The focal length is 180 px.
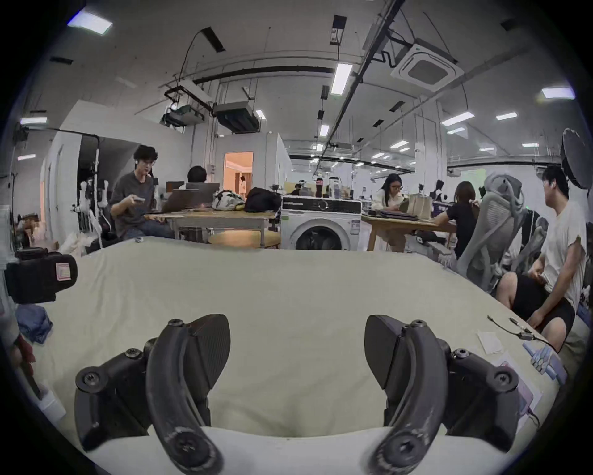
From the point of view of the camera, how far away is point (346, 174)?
7.479 meters

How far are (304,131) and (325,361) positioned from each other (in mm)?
8430

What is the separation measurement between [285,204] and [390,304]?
95.2 cm

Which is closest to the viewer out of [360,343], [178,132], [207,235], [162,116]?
[360,343]

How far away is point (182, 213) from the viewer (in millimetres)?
1001

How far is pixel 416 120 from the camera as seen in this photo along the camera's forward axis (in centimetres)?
456.1

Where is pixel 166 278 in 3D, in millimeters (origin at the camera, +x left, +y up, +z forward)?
(463, -144, 503)

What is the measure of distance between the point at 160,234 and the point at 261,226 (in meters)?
0.926

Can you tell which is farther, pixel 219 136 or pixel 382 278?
pixel 219 136

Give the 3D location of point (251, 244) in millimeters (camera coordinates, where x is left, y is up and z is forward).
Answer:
(377, -58, 1437)

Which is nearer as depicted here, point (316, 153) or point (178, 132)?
point (178, 132)

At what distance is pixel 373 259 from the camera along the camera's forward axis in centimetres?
84.0

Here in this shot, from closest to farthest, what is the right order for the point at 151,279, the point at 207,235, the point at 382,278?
the point at 151,279 → the point at 382,278 → the point at 207,235

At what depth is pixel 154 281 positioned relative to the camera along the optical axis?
46.5 cm

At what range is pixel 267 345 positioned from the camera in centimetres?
30.5

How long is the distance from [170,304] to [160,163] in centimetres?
550.4

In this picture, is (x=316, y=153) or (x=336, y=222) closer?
(x=336, y=222)

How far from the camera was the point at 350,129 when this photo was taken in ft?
23.149

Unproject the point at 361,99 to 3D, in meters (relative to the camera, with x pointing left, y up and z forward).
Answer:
(-2.554, 5.404, 5.152)

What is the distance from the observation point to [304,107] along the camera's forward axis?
19.855 ft

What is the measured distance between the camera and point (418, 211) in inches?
48.35

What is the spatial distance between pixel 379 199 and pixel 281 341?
198.6cm

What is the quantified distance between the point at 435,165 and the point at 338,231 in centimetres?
605.0
